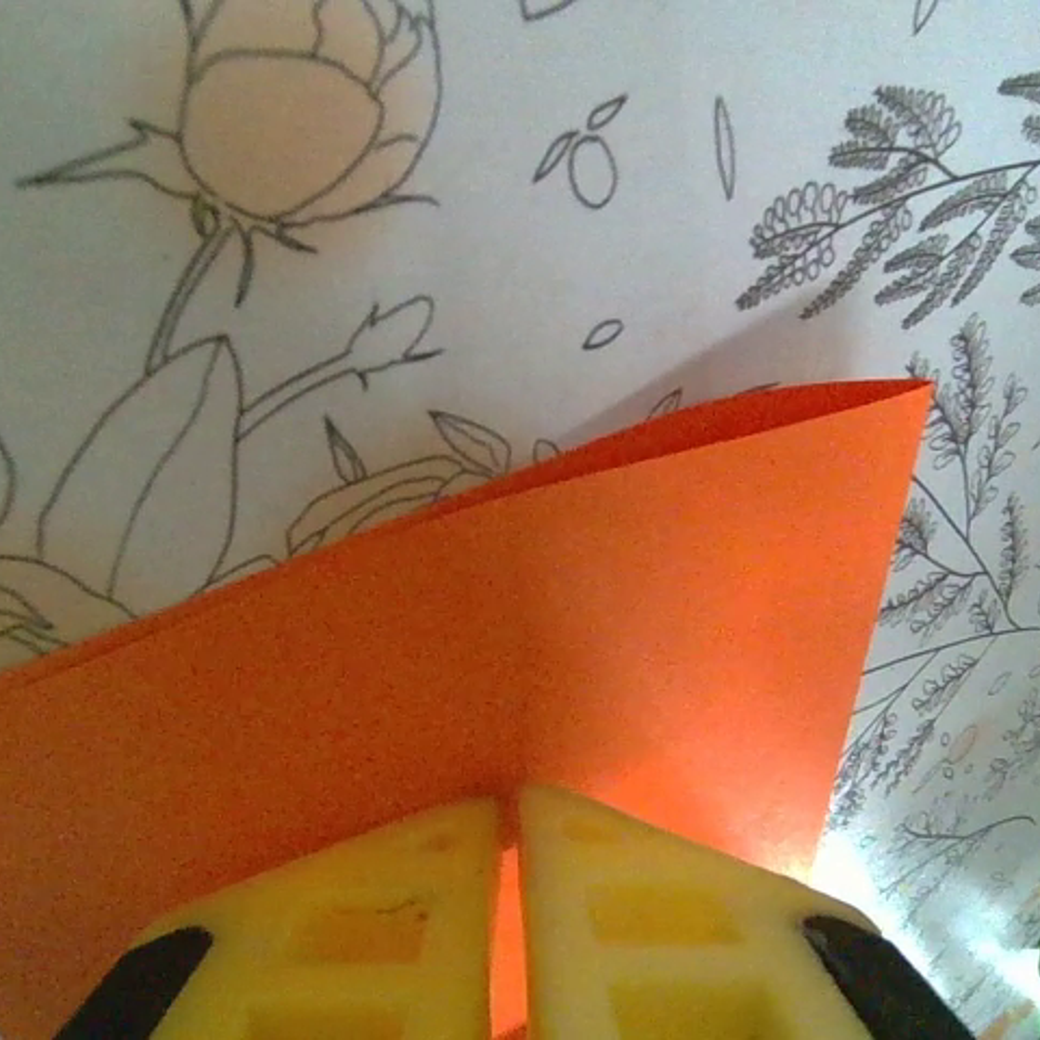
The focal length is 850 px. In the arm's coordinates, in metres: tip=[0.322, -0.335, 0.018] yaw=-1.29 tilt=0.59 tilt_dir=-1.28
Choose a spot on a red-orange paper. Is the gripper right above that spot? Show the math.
Red-orange paper: at (629, 622)
Spot straight below the gripper: (503, 826)
Error right in the picture ≈ 0.013 m
Error up in the picture ≈ 0.024 m
Picture right, in the arm's axes = (cos(yaw), sin(yaw)) = (cos(-1.29), sin(-1.29)) = (0.277, -0.961)
Picture up, in the arm's axes = (-sin(yaw), cos(yaw)) = (0.961, 0.277)
Move = error right * picture right + error up * picture up = 0.013 * (0.277, -0.961) + 0.024 * (0.961, 0.277) = (0.027, -0.006) m
Target = tip + move = (0.322, -0.335) + (0.027, -0.006) = (0.349, -0.341) m
Distance to move = sqrt(0.027^2 + (-0.006)^2) = 0.028 m
Lined up (within 0.02 m)? 0.028 >= 0.02, so no
